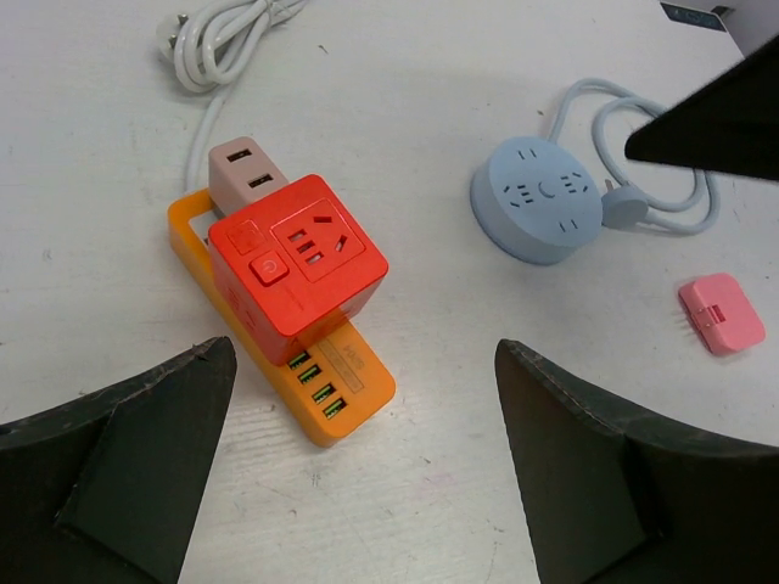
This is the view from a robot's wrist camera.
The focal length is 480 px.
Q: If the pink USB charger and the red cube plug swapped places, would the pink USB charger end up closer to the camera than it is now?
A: yes
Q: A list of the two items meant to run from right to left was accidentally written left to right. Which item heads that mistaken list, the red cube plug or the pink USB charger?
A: the red cube plug
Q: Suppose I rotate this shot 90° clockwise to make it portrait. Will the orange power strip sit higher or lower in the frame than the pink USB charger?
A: higher
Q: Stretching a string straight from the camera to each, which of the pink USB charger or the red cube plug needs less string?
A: the red cube plug
